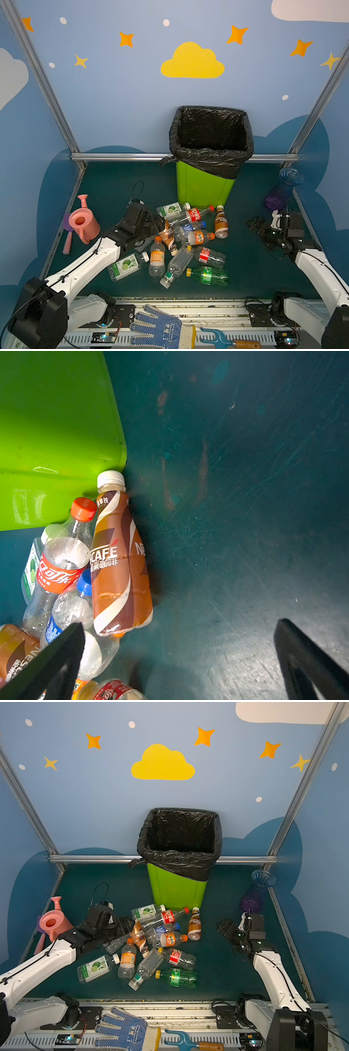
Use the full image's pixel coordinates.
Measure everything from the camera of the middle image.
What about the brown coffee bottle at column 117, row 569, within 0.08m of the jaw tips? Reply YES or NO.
NO
